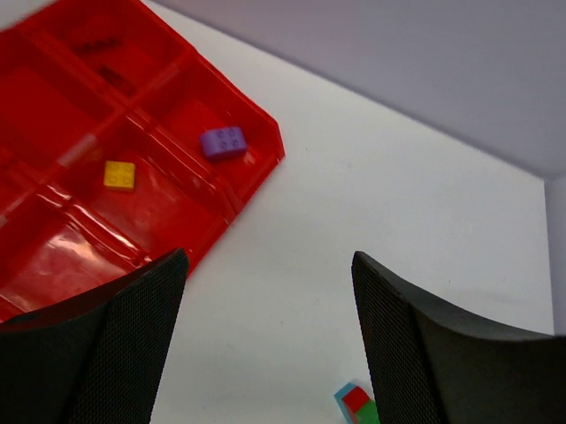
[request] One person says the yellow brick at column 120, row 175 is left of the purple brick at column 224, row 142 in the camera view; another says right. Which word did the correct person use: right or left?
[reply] Left.
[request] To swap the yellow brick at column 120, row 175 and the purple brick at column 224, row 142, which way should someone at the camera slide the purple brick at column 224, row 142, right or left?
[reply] Left.
